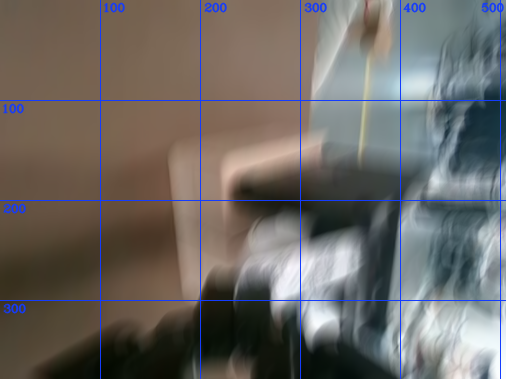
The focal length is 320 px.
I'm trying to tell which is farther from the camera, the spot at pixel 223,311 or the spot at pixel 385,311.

spot at pixel 385,311

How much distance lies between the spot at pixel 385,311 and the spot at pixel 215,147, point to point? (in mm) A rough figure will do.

270

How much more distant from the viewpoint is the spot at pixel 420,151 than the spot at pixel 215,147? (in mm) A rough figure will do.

3381

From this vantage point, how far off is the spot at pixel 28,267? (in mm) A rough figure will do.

301

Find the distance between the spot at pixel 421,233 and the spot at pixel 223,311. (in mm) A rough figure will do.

5160

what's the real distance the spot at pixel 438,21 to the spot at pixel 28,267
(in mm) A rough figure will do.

4242

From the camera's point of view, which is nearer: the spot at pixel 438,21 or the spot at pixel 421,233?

spot at pixel 438,21

